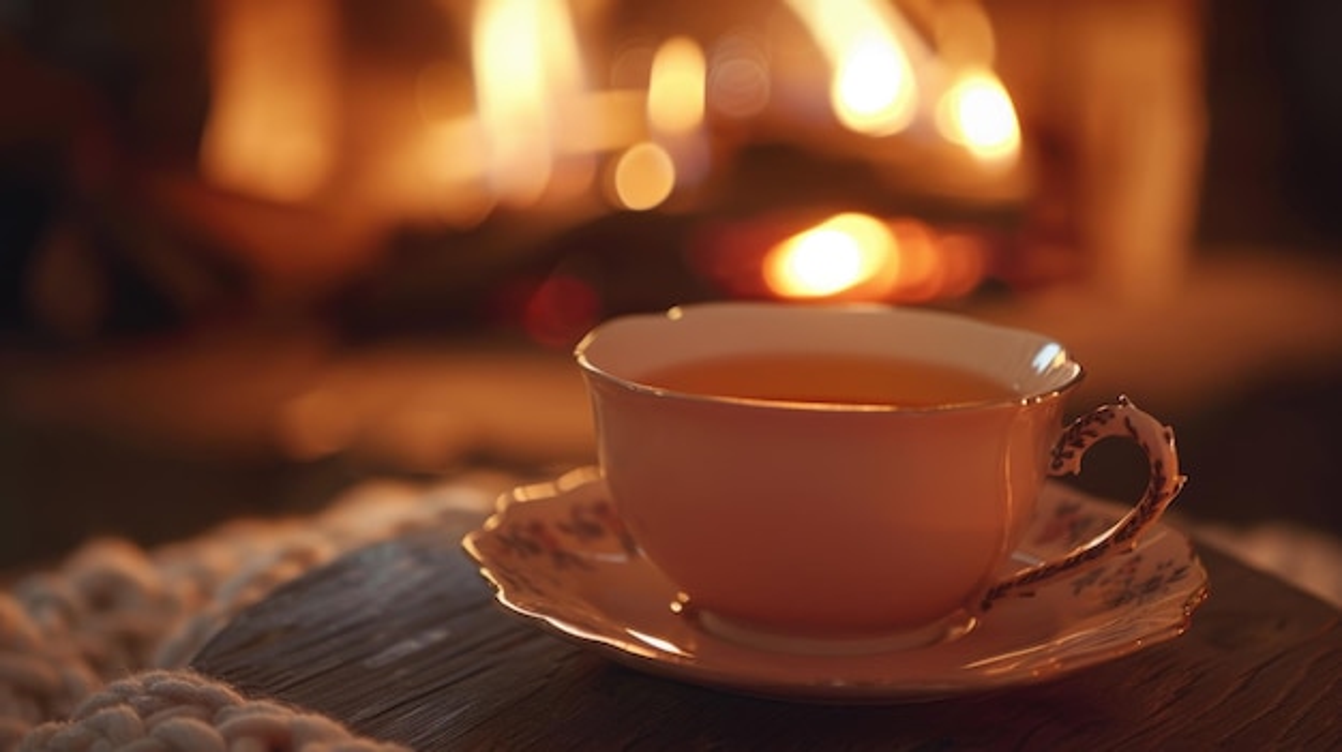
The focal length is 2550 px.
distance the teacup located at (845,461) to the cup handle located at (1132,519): 62 millimetres
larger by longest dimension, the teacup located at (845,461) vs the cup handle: The teacup
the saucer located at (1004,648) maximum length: 140 millimetres
